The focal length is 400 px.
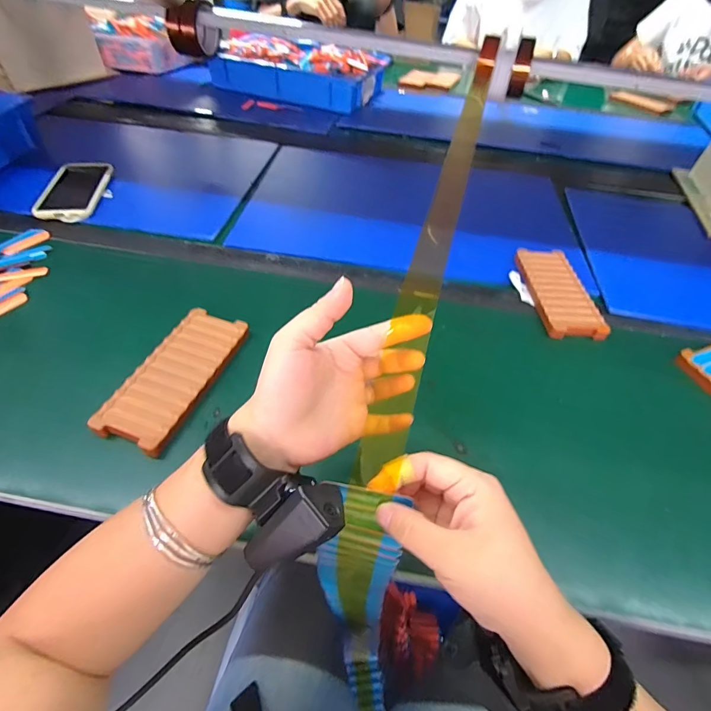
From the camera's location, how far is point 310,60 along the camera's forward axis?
1.10 metres

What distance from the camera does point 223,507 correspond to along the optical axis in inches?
9.85

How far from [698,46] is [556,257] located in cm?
162.9

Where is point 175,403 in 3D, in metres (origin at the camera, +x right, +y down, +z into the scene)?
(-0.179, 0.047, 0.394)

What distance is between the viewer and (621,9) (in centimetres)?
188.3

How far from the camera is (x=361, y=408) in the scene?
30.4 cm

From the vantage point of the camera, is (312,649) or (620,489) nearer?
(620,489)

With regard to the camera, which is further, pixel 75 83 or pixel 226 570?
pixel 75 83

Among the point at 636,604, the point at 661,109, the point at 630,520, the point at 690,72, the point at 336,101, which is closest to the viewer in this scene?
the point at 636,604

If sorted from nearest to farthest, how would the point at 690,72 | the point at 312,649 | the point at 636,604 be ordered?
1. the point at 636,604
2. the point at 312,649
3. the point at 690,72

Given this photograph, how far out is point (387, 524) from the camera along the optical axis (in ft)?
0.82

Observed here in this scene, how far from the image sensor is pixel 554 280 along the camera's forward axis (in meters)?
0.56

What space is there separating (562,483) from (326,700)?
0.35 meters

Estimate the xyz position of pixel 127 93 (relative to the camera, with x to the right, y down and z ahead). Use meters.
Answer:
(-0.631, -0.725, 1.095)

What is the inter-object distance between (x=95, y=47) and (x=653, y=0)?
231.8 centimetres

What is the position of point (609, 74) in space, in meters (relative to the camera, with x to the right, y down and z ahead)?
(0.910, -1.006, 1.420)

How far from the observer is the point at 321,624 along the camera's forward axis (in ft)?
1.77

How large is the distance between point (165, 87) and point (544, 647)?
146.2 cm

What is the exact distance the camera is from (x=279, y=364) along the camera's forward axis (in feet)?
0.81

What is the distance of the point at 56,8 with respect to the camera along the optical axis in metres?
0.96

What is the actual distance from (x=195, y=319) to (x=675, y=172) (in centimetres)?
107.6

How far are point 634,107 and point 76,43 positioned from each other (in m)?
1.71

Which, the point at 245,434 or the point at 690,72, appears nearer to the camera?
the point at 245,434
